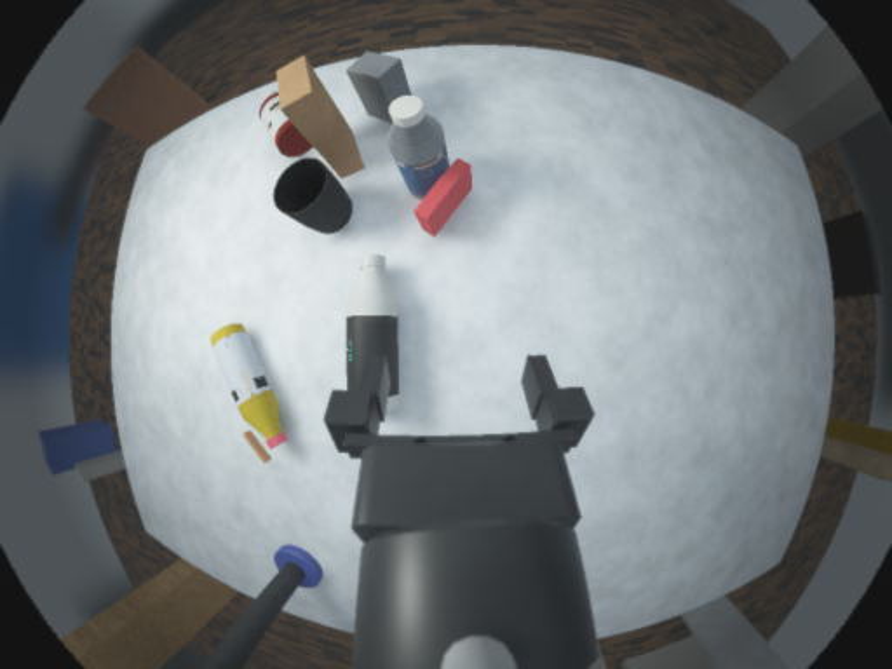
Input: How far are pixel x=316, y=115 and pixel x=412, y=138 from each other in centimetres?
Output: 11.4
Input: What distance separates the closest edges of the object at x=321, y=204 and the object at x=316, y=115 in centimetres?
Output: 1.6
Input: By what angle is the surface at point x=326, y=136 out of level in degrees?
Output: 90
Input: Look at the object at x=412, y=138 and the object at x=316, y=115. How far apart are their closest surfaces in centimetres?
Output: 6.7
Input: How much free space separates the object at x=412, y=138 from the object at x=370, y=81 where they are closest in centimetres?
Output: 8.5
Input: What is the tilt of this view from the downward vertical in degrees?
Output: 5
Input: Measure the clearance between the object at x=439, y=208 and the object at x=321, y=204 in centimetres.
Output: 9.6
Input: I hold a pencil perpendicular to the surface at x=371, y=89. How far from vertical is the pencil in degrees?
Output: 90
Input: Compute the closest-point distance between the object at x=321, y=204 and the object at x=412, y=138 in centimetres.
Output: 7.3
